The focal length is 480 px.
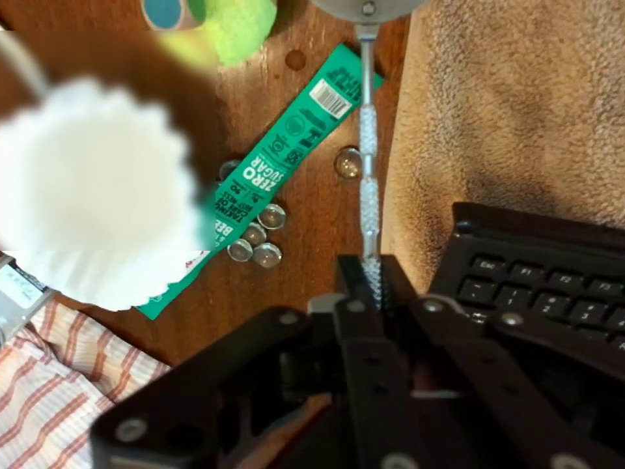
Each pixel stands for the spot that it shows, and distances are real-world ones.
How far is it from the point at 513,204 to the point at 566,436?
8.54 inches

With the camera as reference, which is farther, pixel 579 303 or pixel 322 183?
pixel 322 183

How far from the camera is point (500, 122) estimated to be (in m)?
0.256

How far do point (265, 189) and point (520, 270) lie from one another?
0.146m

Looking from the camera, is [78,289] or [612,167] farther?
[78,289]

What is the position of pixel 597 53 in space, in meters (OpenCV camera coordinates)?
(0.129, -0.082, 0.227)

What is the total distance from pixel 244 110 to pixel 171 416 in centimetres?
22.5

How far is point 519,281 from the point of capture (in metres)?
0.256

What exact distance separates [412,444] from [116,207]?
30.2cm

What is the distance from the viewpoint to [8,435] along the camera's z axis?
0.436 metres

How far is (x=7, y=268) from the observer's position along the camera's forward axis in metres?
0.305

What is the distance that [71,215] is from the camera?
1.093 feet

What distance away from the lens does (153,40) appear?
270mm

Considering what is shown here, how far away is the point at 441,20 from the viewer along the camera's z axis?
230 mm

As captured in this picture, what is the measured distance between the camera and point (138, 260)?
321mm

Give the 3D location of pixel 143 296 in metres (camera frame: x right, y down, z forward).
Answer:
(-0.109, 0.040, 0.301)

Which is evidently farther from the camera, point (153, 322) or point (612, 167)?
point (153, 322)

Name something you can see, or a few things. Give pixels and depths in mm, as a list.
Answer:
- spatula (369, 150): 170 mm
